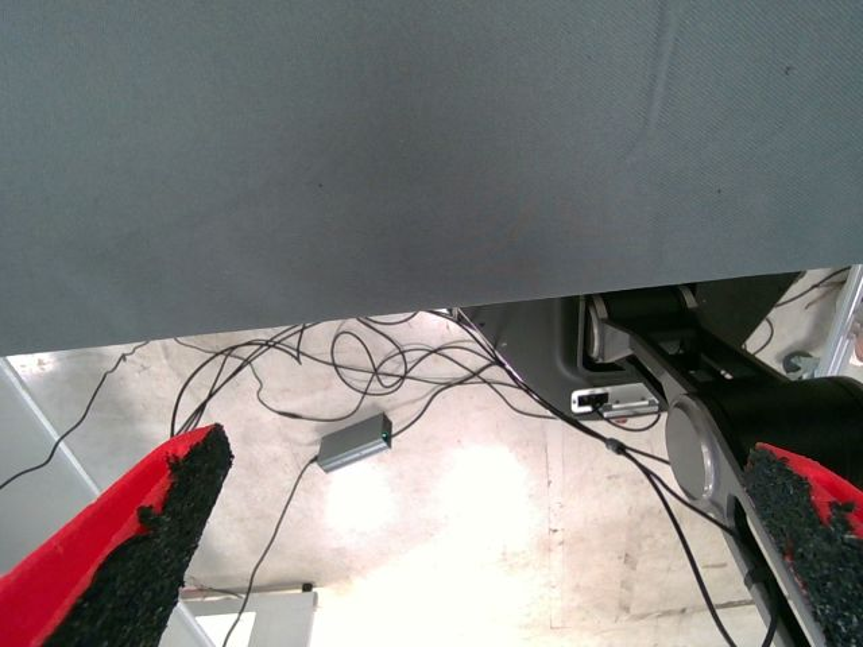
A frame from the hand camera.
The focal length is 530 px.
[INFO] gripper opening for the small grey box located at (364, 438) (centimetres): 10
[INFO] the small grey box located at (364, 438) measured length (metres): 0.23
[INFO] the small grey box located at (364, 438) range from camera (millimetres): 1488
